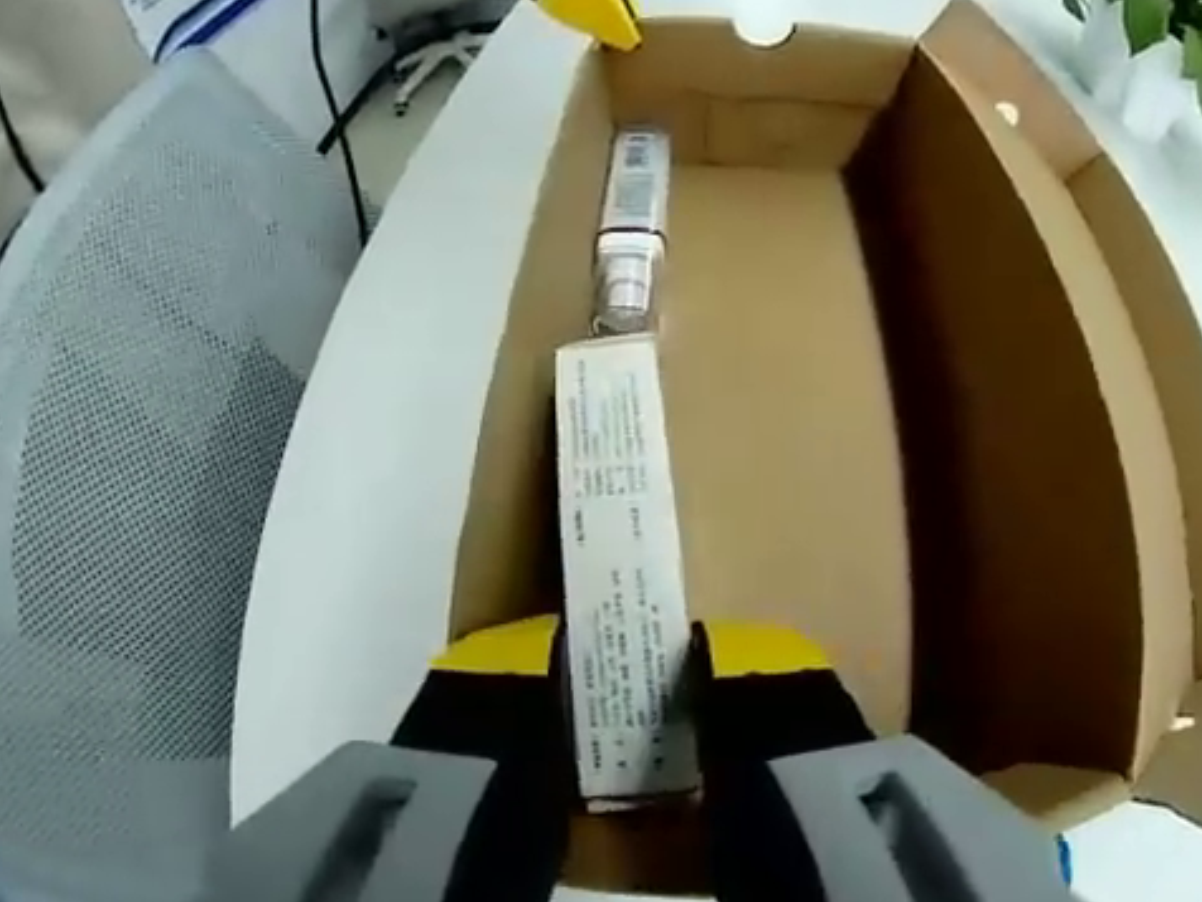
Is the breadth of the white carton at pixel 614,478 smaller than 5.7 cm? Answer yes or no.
yes
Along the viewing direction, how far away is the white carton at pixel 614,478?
12 cm
